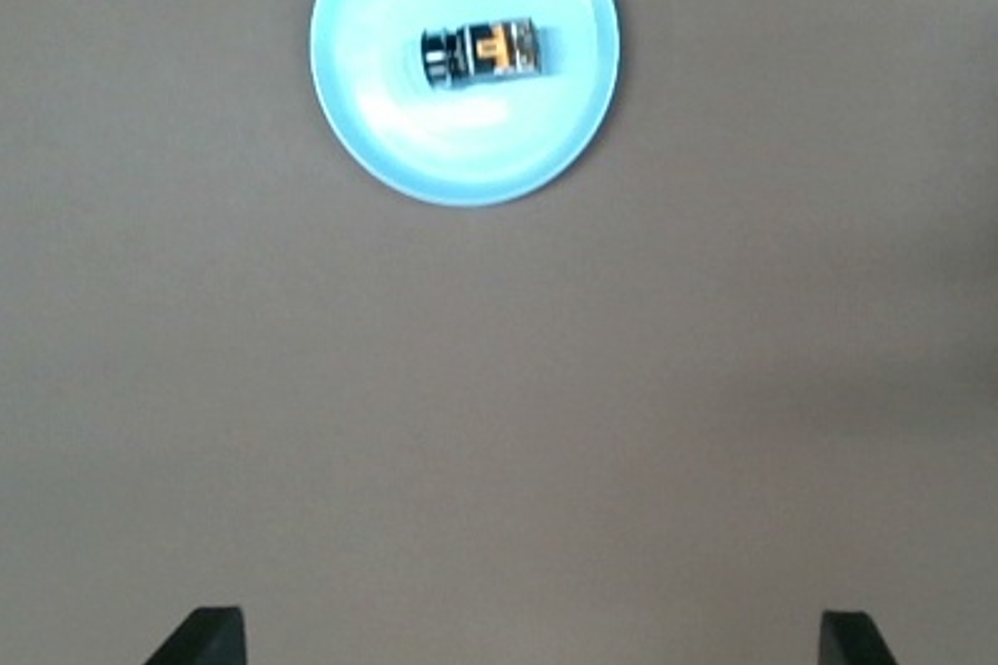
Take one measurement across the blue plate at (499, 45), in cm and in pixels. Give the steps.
Actual size ≈ 18.4 cm
Edges: (312, 45), (618, 45)
Size in the image = 618 - 312 = 306 px
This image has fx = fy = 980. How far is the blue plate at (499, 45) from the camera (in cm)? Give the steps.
Depth = focal length × actual size / size in the image = 980 × 18.4 / 306 = 58.9 cm
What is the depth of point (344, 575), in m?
0.64
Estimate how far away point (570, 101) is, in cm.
58.9
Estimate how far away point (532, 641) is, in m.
0.64
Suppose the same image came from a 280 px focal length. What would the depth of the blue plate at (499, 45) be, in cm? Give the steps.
Depth = focal length × actual size / size in the image = 280 × 18.4 / 306 = 16.8 cm
